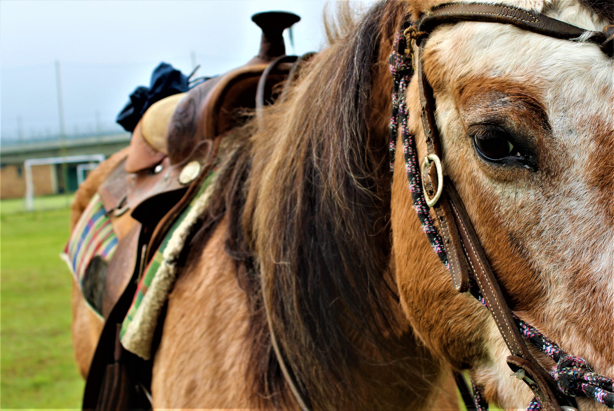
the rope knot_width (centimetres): 3.5
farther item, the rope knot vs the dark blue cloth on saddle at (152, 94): dark blue cloth on saddle
